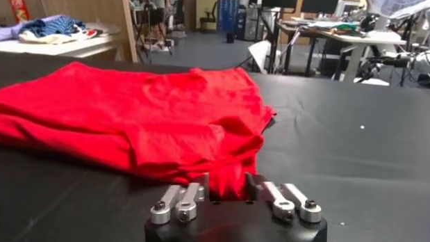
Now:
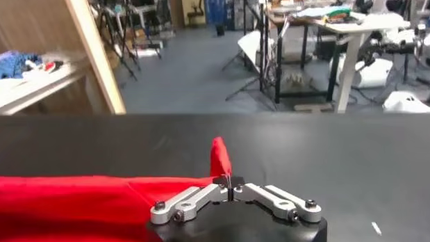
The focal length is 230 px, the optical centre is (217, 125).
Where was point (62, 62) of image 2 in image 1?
[102, 32]
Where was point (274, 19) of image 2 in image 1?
[286, 28]
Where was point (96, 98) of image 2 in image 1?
hidden
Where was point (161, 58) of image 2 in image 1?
[172, 55]
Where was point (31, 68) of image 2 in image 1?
[78, 31]
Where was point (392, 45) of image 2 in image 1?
[389, 58]
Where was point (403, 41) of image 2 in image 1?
[399, 55]
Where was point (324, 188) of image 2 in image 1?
[329, 111]
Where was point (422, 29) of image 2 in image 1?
[416, 46]
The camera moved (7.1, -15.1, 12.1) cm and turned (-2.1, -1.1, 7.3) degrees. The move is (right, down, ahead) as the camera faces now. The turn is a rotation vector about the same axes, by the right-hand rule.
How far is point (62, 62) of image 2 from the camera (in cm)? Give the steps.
Same point in image 1: (102, 32)
Lens distortion: small
With the camera's turn undone = (102, 32) rotated by (2.1, 1.1, -7.3) degrees = (94, 38)
Disparity in x = 94 − 62 = 32 px
Pixels from centre = 94 − 217 = -123 px
Depth = (focal length × move right − pixels from centre × move ahead) / disparity = (230 × 7.1 − (-123) × 12.1) / 32 = (1633 − (-1488.3)) / 32 = 3121.3 / 32 = 97.5 cm
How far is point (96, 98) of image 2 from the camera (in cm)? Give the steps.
Same point in image 1: hidden, so can't triangulate
Depth ≈ 117.4 cm
